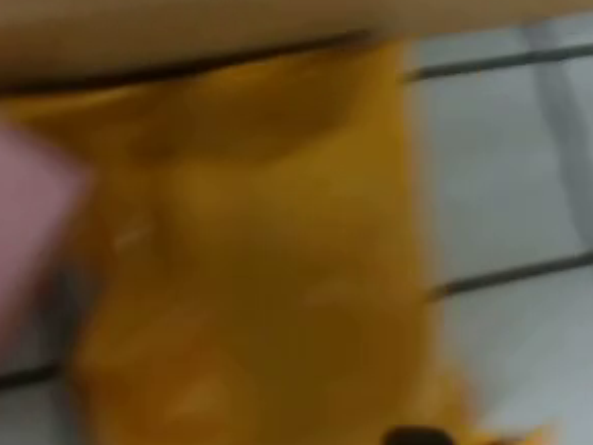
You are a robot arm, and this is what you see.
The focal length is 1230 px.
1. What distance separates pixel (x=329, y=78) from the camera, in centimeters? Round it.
20cm
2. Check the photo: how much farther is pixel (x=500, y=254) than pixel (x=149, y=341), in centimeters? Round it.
4cm
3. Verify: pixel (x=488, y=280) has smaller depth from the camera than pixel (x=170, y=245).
No
